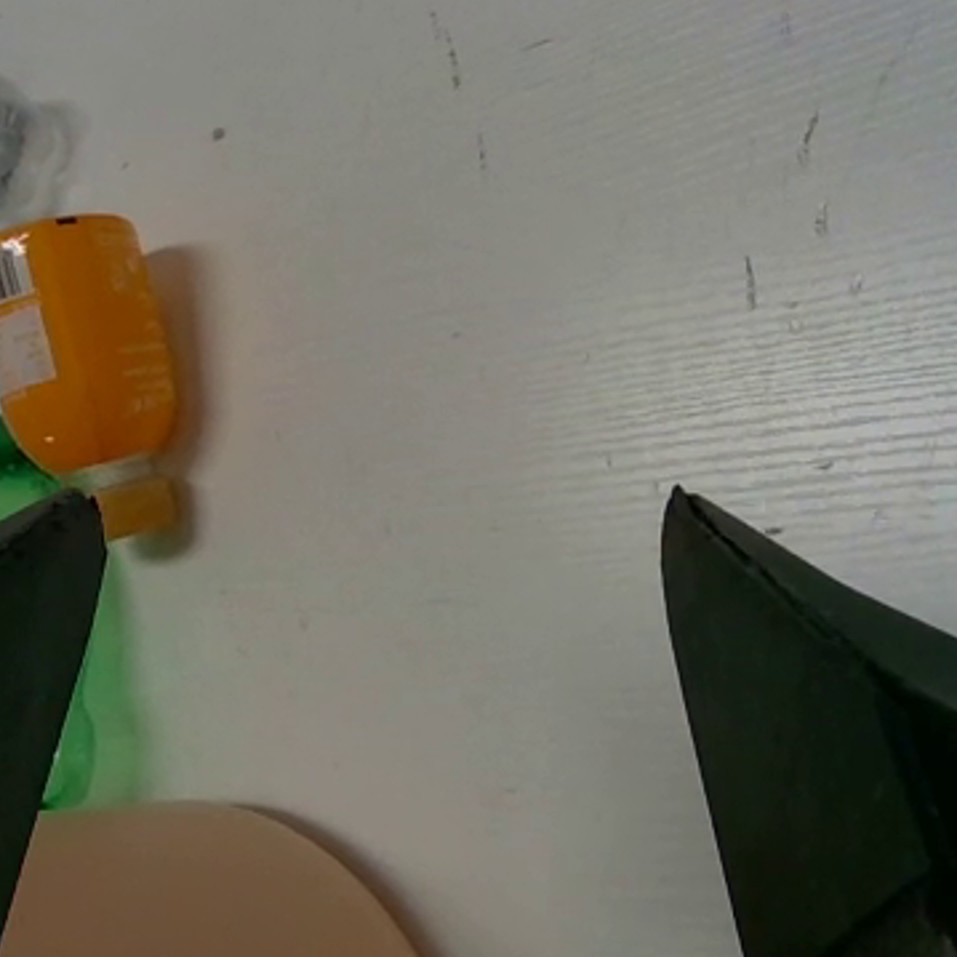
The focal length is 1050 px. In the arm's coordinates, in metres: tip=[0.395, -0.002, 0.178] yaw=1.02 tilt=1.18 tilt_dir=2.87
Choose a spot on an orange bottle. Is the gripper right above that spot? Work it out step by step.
Orange bottle: at (73, 361)
Where the gripper would land: (742, 567)
Error right in the picture: about -0.215 m
Error up in the picture: about 0.075 m
Picture right, in the arm's axes = (cos(yaw), sin(yaw)) = (cos(1.02), sin(1.02)) = (0.523, 0.852)
Picture up, in the arm's axes = (-sin(yaw), cos(yaw)) = (-0.852, 0.523)
Move = error right * picture right + error up * picture up = -0.215 * (0.523, 0.852) + 0.075 * (-0.852, 0.523) = (-0.176, -0.144) m
New position = tip + move = (0.395, -0.002) + (-0.176, -0.144) = (0.219, -0.146) m
Length of the move = sqrt((-0.176)^2 + (-0.144)^2) = 0.227 m
Lined up (within 0.02 m)? 0.227 >= 0.02, so no
